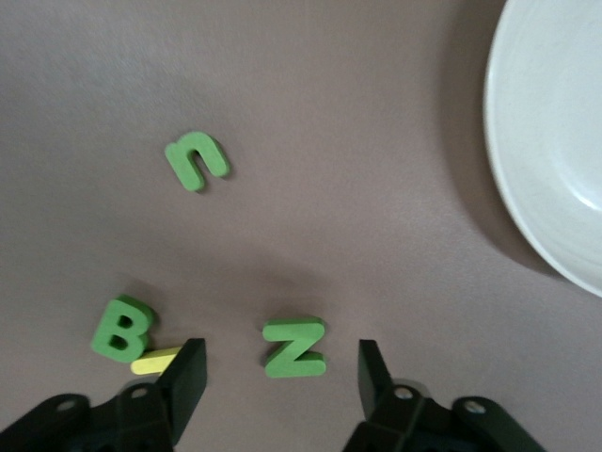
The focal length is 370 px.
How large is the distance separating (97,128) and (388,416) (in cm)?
17.5

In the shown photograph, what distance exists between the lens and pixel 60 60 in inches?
6.63

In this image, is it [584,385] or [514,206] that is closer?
[514,206]

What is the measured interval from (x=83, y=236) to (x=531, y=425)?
265 millimetres

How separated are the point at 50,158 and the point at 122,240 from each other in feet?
0.169

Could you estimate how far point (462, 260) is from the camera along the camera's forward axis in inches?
7.46

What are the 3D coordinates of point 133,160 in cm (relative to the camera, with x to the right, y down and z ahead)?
(-8.3, -3.4, 17.7)

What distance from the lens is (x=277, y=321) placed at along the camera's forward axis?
189mm

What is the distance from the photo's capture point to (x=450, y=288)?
19.2cm

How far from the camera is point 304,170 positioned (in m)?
0.180

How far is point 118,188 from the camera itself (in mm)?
179

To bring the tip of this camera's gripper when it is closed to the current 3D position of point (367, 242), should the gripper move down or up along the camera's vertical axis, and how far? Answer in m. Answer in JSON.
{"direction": "up", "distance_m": 0.056}

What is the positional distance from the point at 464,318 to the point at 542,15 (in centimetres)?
14.7

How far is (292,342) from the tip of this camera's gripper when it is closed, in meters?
0.023

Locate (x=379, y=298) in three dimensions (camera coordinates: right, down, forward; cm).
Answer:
(4.0, 3.6, 19.1)

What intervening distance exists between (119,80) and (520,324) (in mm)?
239

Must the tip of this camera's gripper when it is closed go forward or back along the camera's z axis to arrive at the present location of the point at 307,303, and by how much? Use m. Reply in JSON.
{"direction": "forward", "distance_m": 0.027}

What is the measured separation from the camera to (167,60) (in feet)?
0.557

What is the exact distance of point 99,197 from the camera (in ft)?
0.587

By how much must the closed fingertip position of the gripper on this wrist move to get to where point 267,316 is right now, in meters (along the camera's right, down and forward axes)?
(-0.009, -0.017, 0.027)

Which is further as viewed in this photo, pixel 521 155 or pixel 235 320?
pixel 235 320

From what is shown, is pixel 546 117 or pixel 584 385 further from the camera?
pixel 584 385

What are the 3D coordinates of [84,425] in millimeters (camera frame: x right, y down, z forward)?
(-63, 56, 103)

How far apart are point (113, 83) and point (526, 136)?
7.66 inches

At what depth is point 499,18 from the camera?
0.172 m
